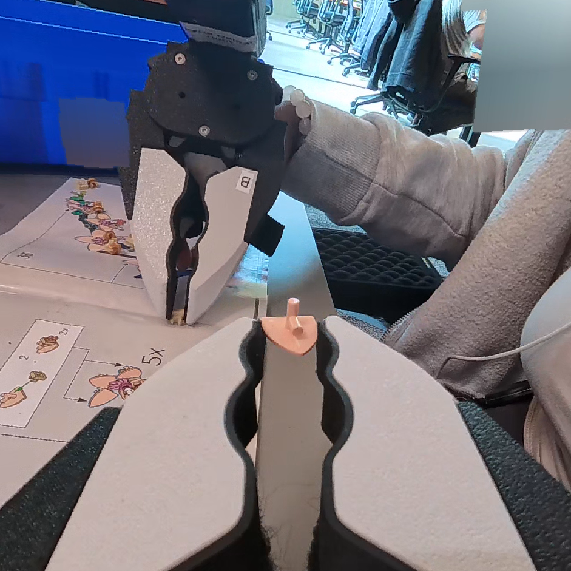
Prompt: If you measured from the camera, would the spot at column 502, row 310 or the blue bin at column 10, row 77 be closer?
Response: The spot at column 502, row 310 is nearer the lens.

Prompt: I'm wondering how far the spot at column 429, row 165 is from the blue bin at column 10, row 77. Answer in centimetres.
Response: I get 31.9 centimetres.

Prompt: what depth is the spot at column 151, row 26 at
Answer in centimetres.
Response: Approximately 58.5 centimetres.

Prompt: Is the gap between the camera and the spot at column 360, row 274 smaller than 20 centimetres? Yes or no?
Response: no

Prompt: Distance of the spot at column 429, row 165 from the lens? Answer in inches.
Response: It's roughly 15.5 inches from the lens.

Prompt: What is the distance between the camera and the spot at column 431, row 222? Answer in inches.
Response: About 15.9 inches.

